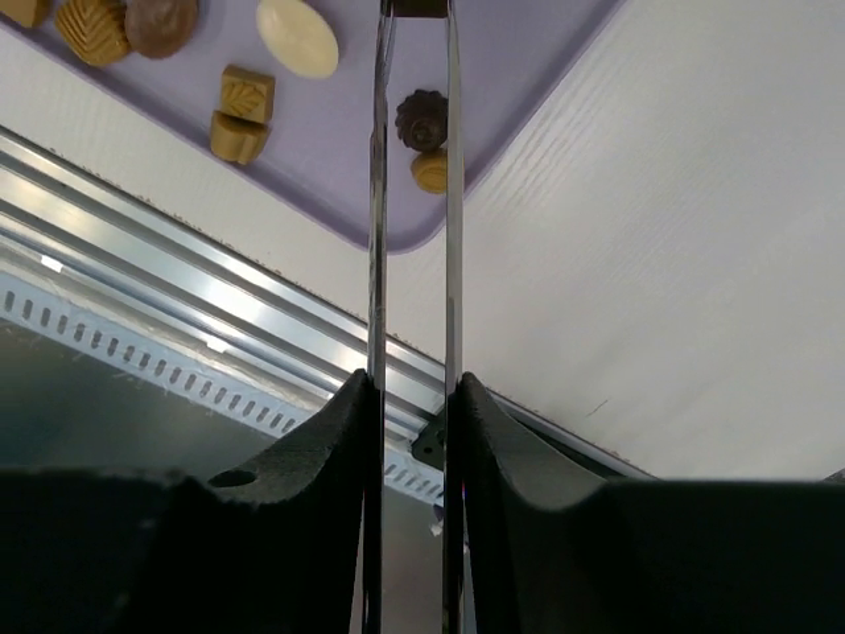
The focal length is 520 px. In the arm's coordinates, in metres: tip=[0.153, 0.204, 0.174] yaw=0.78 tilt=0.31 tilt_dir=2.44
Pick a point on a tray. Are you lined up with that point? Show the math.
Tray: at (520, 46)
Where the gripper would land: (427, 196)
Error right in the image ≈ 0.043 m
Error up in the image ≈ 0.074 m
Image right, in the arm's axes = (cos(yaw), sin(yaw)) = (cos(0.78), sin(0.78)) = (0.711, 0.703)
Image up, in the arm's axes = (-sin(yaw), cos(yaw)) = (-0.703, 0.711)
Move = error right × image right + error up × image up = 0.043 × (0.711, 0.703) + 0.074 × (-0.703, 0.711) = (-0.021, 0.083) m
Goal = tip + move = (0.153, 0.204) + (-0.021, 0.083) = (0.132, 0.287) m
Length of the move = √((-0.021)² + 0.083²) = 0.086 m
Lined up (within 0.02 m)? 0.086 ≥ 0.02, so no
